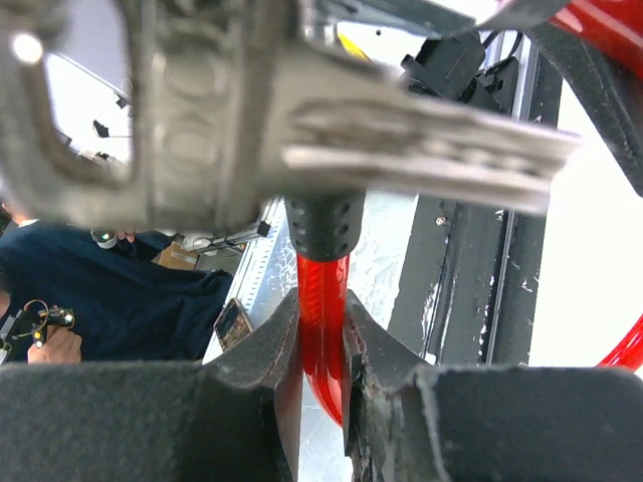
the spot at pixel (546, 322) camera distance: 13 inches
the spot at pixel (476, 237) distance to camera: 17 inches
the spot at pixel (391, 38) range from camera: 15 inches
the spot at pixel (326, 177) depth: 3 inches
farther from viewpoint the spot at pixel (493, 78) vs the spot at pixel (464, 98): the spot at pixel (493, 78)
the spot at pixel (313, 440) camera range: 19 inches
